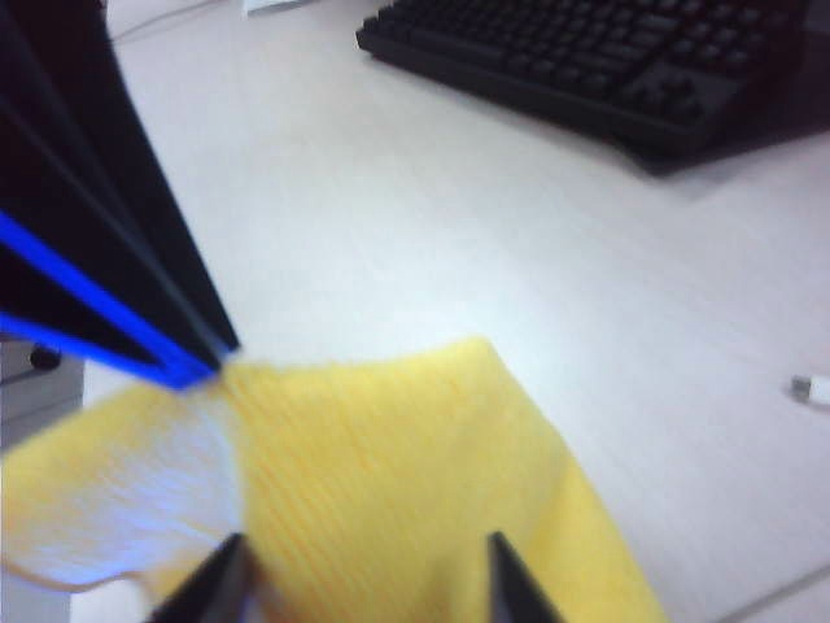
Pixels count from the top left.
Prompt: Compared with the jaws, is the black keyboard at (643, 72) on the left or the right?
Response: Right

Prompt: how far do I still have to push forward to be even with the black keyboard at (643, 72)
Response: 375 millimetres

